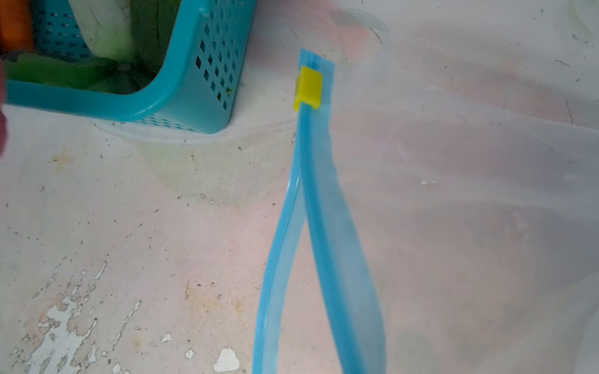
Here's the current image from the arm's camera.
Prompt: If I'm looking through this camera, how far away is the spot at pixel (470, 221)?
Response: It's 235 mm away.

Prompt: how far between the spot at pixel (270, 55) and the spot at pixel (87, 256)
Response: I'd say 225 mm.

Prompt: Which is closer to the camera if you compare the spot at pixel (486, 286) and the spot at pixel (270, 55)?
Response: The spot at pixel (486, 286).

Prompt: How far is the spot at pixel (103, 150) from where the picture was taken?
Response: The depth is 351 mm.

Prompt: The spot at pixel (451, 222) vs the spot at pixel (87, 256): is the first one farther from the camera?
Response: No.

